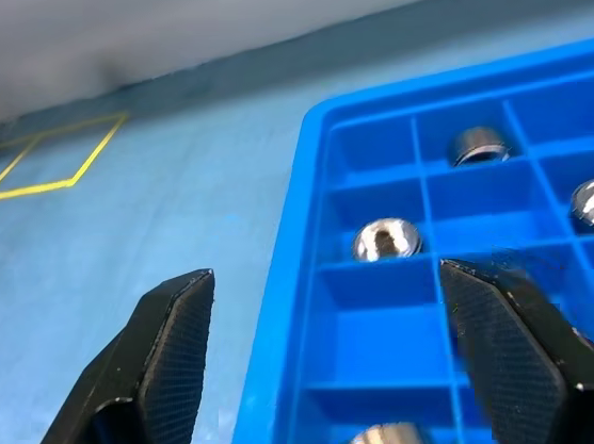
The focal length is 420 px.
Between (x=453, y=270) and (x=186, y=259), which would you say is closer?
(x=453, y=270)

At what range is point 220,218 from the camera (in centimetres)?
32.2

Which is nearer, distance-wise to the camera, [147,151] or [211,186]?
[211,186]

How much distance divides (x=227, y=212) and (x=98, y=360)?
0.26m

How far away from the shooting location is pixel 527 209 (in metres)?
0.22

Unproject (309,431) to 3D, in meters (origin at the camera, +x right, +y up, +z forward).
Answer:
(0.005, -0.075, 0.150)

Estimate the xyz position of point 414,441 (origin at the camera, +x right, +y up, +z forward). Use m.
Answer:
(0.037, -0.070, 0.134)

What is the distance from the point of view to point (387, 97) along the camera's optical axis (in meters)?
0.25

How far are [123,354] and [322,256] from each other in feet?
0.46

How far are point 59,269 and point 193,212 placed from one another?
11.7cm

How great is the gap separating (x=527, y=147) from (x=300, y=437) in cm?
17.6

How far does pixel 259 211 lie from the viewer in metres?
0.32

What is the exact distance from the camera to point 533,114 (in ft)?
0.79

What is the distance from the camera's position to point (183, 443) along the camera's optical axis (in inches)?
3.05

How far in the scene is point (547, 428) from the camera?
64mm

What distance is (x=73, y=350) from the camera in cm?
26.6

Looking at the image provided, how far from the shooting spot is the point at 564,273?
0.17 meters

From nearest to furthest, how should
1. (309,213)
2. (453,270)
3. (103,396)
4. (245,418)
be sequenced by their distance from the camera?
1. (103,396)
2. (453,270)
3. (245,418)
4. (309,213)

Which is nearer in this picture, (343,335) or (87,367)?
(87,367)

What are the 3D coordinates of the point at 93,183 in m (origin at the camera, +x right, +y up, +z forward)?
(-0.206, 0.039, 0.421)

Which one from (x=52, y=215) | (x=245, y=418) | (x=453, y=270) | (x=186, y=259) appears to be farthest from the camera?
(x=52, y=215)

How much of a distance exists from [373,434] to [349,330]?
7.1cm

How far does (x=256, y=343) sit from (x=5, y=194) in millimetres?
449
